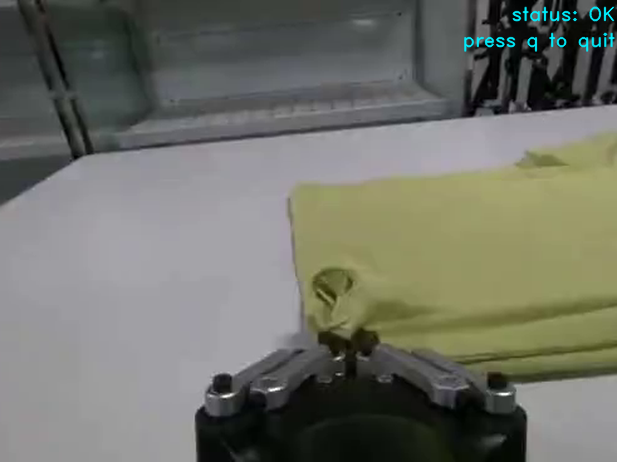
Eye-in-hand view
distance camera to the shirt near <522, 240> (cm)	30
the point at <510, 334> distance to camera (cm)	22
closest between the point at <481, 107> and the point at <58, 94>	point at <58, 94>
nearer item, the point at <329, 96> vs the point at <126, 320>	point at <126, 320>
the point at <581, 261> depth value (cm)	26
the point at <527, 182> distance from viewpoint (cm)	40
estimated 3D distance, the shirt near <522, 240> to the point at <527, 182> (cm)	13
